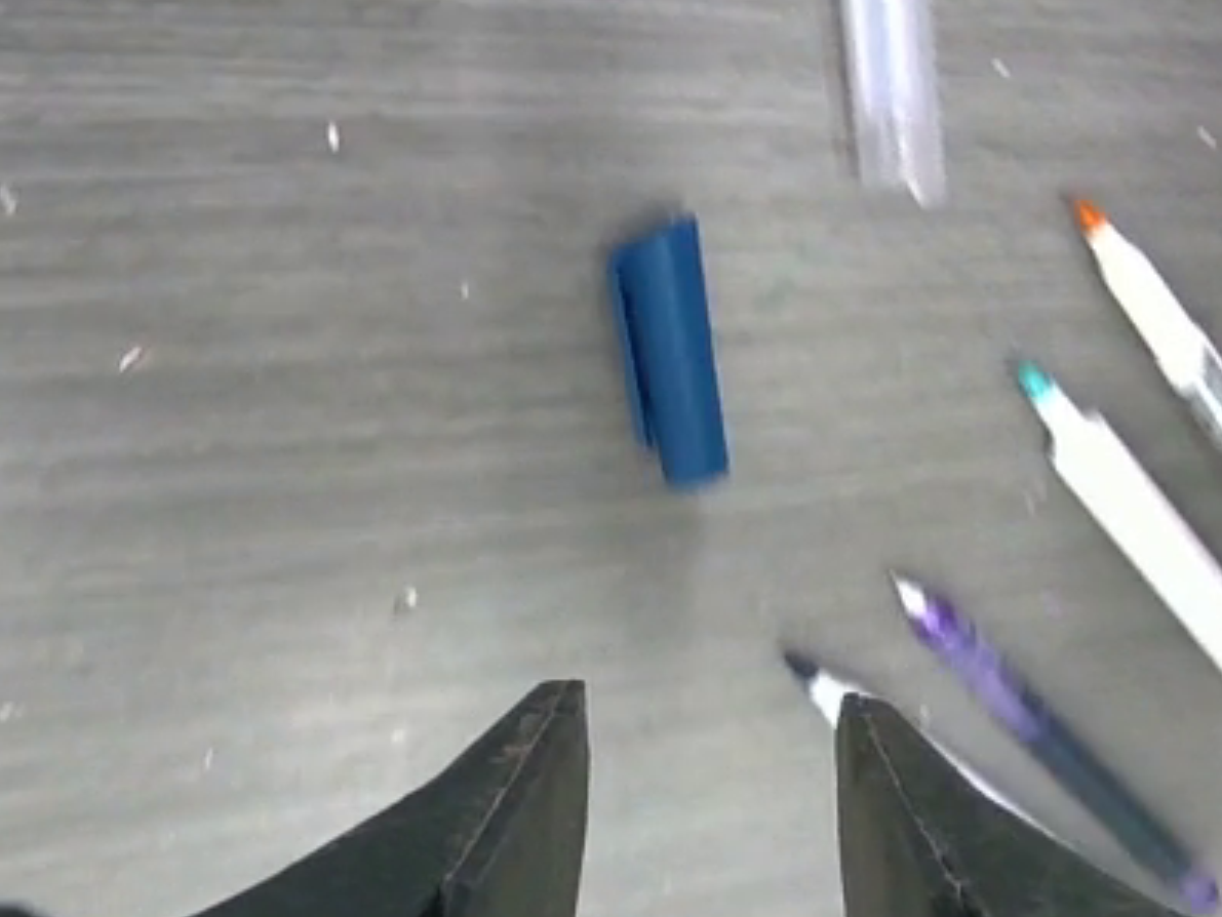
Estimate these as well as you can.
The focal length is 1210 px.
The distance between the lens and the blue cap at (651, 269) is 18cm.
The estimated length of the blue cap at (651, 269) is 4cm.
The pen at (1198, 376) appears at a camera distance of 22cm.
